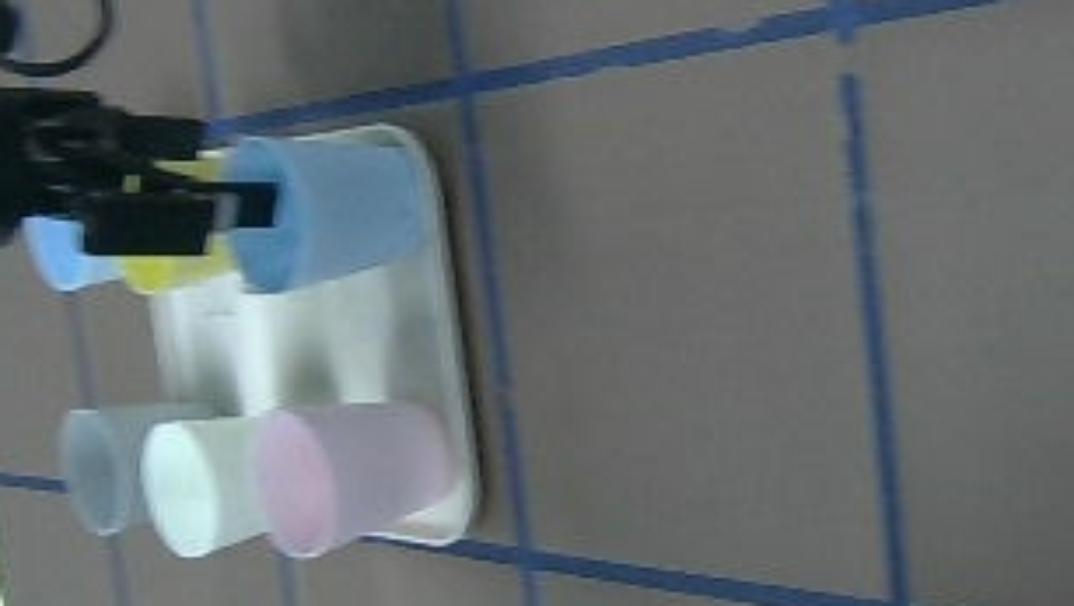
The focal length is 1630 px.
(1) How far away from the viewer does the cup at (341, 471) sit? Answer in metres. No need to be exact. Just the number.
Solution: 0.80
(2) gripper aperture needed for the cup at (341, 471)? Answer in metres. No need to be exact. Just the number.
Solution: 0.07
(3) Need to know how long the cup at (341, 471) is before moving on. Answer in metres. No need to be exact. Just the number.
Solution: 0.10
